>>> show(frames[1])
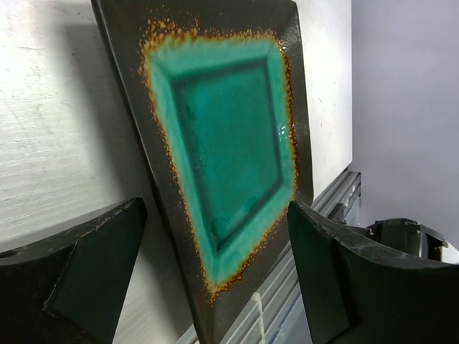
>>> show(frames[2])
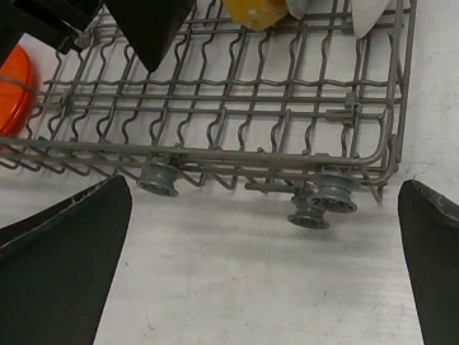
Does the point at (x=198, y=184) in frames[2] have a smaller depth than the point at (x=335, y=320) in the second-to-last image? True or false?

false

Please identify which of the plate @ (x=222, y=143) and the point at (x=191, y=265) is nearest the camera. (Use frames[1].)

the point at (x=191, y=265)

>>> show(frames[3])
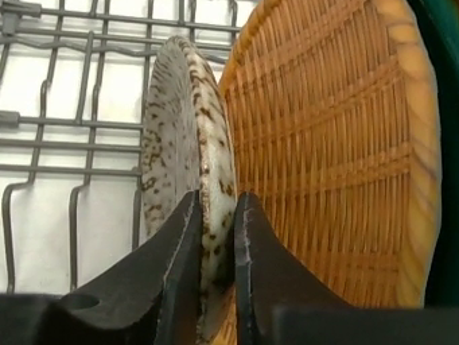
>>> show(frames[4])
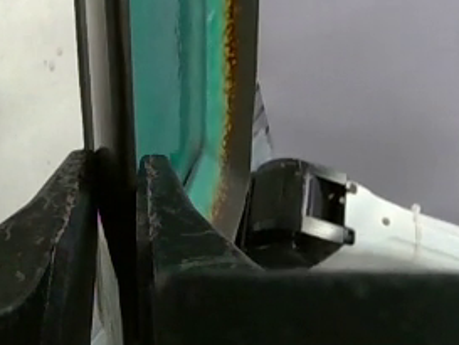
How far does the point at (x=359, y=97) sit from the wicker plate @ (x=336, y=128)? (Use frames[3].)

1.9 centimeters

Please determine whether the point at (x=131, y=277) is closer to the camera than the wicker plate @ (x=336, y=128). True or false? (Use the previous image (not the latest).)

true

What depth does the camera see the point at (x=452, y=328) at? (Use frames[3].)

3.3 centimeters

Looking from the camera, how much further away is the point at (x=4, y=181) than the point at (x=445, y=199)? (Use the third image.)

15.6 centimeters

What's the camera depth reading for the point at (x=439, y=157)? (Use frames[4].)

83.2 centimeters

